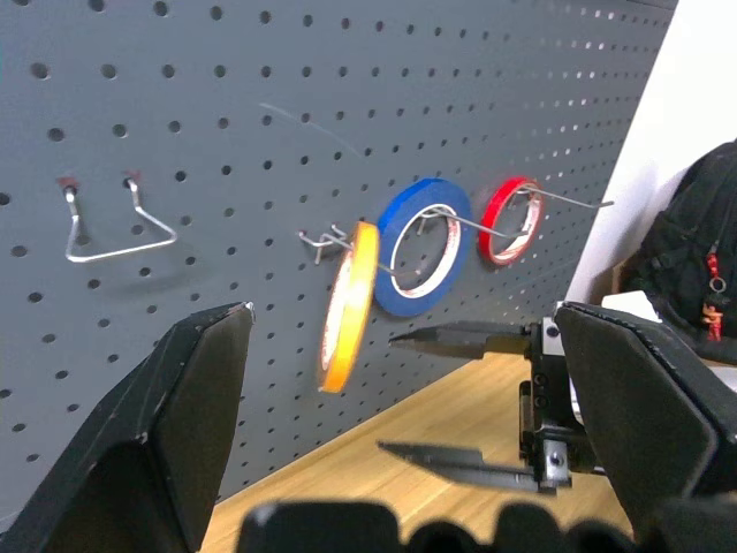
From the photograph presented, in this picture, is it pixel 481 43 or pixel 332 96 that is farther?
pixel 481 43

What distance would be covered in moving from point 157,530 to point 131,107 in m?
0.194

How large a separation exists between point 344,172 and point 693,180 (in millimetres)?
694

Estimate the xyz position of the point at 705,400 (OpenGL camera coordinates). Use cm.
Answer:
(4.9, -1.8, -6.5)

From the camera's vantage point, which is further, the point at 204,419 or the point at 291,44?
the point at 291,44

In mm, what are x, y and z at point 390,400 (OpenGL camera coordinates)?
(22, -120, -447)

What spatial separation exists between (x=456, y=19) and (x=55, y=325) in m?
0.296

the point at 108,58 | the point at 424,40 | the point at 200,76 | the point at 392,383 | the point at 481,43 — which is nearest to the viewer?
the point at 108,58

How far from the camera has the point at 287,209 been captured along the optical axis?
27.8 centimetres

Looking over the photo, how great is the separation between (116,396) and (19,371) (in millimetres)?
211

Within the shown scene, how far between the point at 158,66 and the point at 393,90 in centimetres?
14.2

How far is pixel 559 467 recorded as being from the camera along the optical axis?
0.208 m

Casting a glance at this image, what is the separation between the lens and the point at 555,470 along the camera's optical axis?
20.8 cm

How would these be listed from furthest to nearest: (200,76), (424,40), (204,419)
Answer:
(424,40) → (200,76) → (204,419)

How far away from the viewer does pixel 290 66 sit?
0.785 feet

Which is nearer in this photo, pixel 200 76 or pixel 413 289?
pixel 200 76

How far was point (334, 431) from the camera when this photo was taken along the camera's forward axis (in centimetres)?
41.3

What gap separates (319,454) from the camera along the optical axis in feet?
1.324

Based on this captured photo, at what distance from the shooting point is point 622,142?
1.711 feet

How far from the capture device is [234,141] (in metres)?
0.239

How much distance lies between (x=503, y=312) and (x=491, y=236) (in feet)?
0.448

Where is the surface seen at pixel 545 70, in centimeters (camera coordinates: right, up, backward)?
(14.7, 17.3, -37.4)

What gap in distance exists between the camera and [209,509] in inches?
3.08
